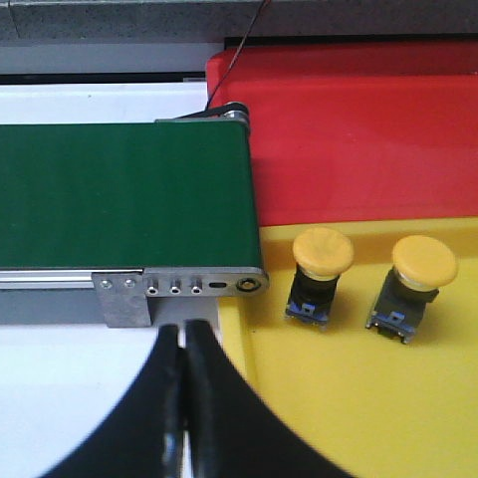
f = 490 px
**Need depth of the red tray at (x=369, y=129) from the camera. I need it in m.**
About 0.499 m.

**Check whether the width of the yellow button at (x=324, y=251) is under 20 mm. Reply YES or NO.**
NO

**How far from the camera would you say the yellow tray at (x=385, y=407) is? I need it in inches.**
The depth is 12.6 in.

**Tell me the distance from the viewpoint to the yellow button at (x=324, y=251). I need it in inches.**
It's 12.2 in away.

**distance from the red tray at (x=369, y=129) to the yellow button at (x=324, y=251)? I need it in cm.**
Roughly 24.4 cm.

